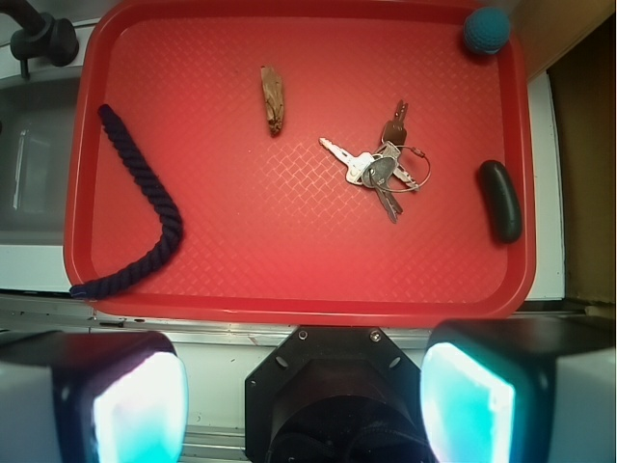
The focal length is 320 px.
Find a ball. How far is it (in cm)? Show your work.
Position in the image: (487, 29)
Edges: (463, 31), (510, 31)
Apparent span = 510 - 463 = 47 px
Actual span ≈ 4.1 cm
Depth = focal length × actual span / apparent span = 320 × 4.1 / 47 = 27.9 cm
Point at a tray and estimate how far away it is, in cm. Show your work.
Position in the image: (240, 252)
Edges: (71, 163), (531, 163)
Apparent span = 531 - 71 = 460 px
Actual span ≈ 40.8 cm
Depth = focal length × actual span / apparent span = 320 × 40.8 / 460 = 28.4 cm
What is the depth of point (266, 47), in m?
0.292
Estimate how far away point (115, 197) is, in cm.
28.9
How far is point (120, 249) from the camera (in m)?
0.286
